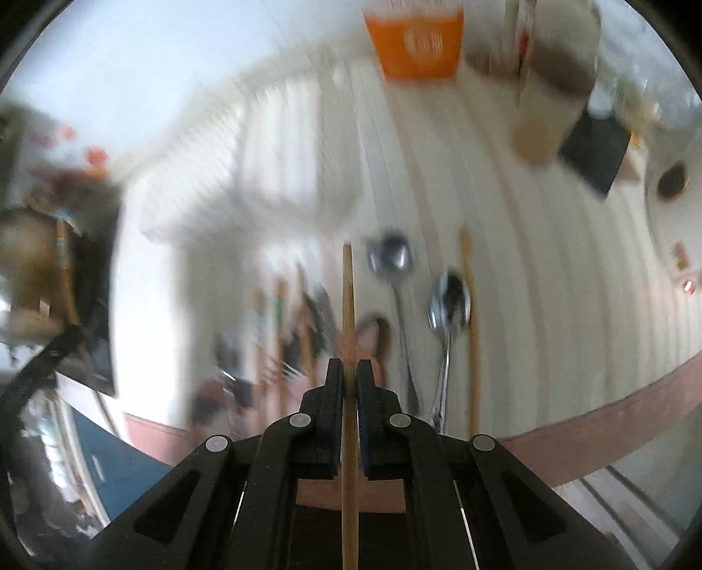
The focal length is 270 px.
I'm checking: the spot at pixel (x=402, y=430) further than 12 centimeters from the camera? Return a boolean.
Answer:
False
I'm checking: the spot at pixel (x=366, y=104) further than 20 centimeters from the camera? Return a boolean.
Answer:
True
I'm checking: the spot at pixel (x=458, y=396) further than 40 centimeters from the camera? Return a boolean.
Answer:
False
